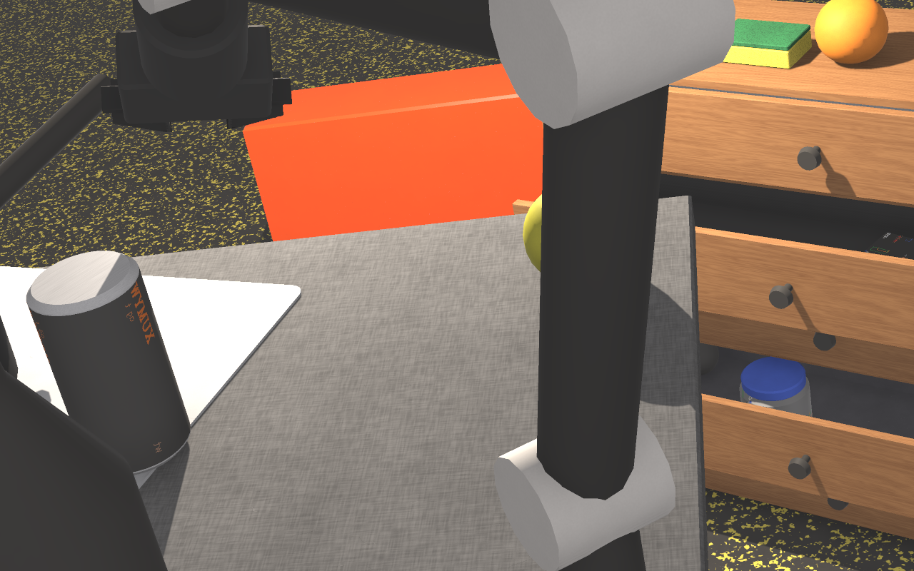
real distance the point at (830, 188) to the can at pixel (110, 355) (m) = 1.179
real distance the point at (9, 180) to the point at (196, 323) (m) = 0.164
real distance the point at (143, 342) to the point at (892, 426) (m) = 1.408
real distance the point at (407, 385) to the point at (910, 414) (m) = 1.299
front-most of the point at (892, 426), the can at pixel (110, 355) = can at pixel (110, 355)
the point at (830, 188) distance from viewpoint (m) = 1.935
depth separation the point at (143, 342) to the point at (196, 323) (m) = 0.172
